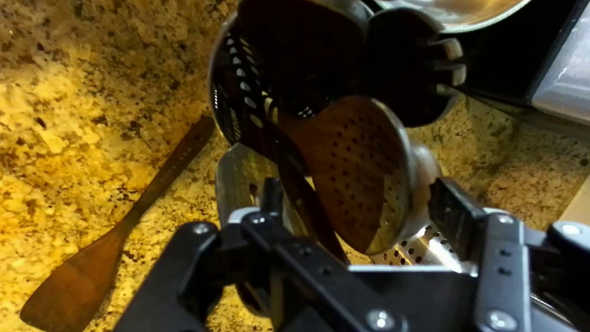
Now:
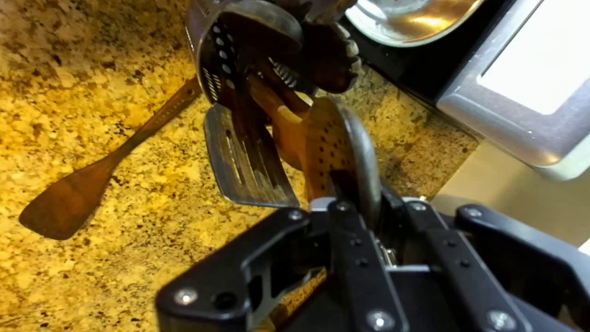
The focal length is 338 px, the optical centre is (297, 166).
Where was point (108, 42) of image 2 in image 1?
[94, 93]
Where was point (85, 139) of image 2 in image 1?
[86, 212]
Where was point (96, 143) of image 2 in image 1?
[99, 214]
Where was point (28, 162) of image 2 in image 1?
[27, 245]
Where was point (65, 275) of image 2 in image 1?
out of view
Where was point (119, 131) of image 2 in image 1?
[123, 196]
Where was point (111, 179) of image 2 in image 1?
[123, 254]
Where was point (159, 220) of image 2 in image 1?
hidden
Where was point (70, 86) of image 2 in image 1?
[59, 151]
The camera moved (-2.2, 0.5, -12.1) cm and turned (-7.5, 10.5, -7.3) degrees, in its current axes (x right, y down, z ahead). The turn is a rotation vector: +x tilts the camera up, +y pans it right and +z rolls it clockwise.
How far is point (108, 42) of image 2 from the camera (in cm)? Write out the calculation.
Same point in image 1: (94, 93)
Lens distortion: small
With the camera's turn undone = (94, 93) rotated by (7.5, -10.5, 7.3) degrees = (2, -5)
Disparity in x = 2 − 108 = -106 px
Pixels from centre = 2 − 297 = -295 px
Depth = (focal length × move right − pixels from centre × move ahead) / disparity = (338 × (-2.2) − (-295) × (-12.1)) / (-106) = (-743.6 − 3569.5) / (-106) = -4313.1 / (-106) = 40.7 cm
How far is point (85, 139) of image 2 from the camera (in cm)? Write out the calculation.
Same point in image 1: (86, 212)
Lens distortion: small
With the camera's turn undone = (86, 212) rotated by (7.5, -10.5, 7.3) degrees = (-13, 136)
Disparity in x = -13 − 85 = -98 px
Pixels from centre = -13 − 297 = -310 px
Depth = (focal length × move right − pixels from centre × move ahead) / disparity = (338 × (-2.2) − (-310) × (-12.1)) / (-98) = (-743.6 − 3751) / (-98) = -4494.6 / (-98) = 45.9 cm
